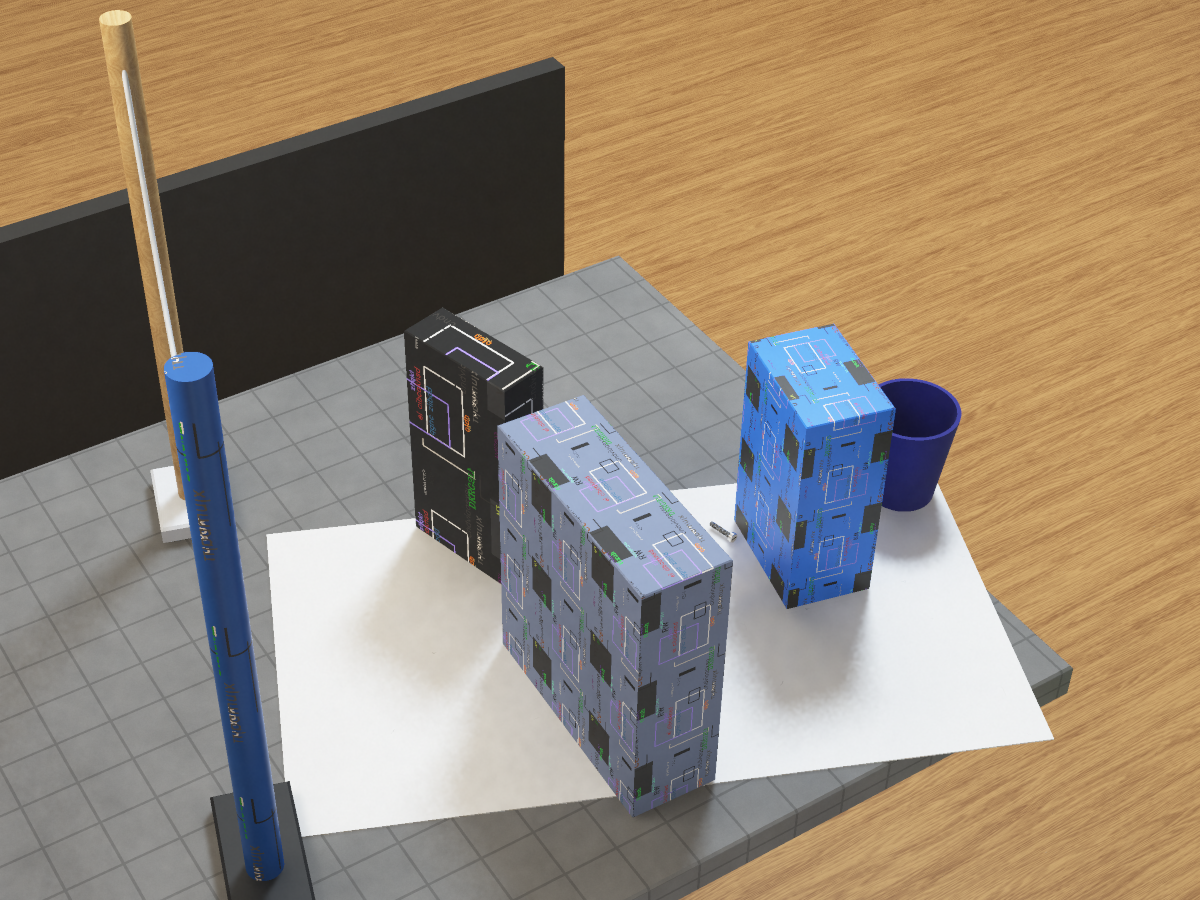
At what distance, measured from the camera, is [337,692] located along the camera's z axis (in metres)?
1.333

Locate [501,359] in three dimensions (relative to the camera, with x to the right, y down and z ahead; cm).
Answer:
(-6.5, -6.0, 131.5)

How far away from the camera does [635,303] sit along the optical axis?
166.8 cm

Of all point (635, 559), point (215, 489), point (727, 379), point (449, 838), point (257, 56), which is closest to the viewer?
point (215, 489)

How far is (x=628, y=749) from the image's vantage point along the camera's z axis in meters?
1.224

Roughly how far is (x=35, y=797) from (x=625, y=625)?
40.4 cm

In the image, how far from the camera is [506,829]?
1.250 metres

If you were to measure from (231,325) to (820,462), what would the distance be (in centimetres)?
58.7

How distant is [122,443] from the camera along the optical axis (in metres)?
1.523

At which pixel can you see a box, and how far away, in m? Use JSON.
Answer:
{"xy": [812, 464], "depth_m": 1.312}

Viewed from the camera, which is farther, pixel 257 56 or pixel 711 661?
pixel 257 56

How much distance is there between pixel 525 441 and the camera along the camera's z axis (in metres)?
1.228

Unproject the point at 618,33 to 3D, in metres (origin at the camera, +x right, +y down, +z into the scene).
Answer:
(0.034, -0.767, 3.667)

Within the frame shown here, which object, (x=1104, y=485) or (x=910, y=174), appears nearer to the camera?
(x=1104, y=485)

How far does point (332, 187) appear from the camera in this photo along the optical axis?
5.392 ft

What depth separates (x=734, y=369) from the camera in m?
1.603

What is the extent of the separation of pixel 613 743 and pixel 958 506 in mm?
1544

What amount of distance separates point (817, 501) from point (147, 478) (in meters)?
0.510
